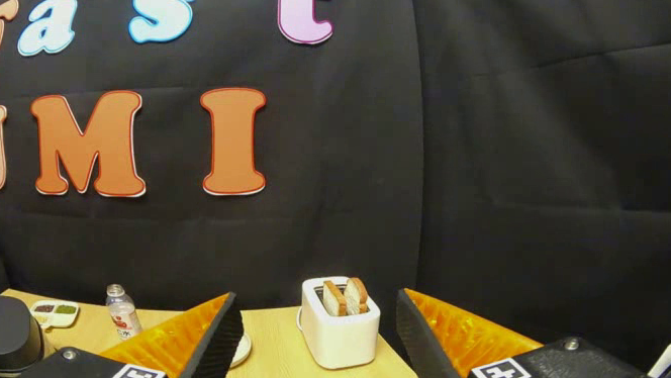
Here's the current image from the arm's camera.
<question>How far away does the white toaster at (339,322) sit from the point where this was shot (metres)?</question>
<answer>Close to 0.541 m.</answer>
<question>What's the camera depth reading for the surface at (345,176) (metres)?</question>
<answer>Roughly 0.893 m.</answer>
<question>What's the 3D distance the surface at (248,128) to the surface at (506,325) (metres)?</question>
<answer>Looks like 0.921 m.</answer>
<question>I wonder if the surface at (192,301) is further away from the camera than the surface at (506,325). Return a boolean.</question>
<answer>True</answer>
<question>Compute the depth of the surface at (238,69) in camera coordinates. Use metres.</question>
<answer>Around 0.760 m.</answer>
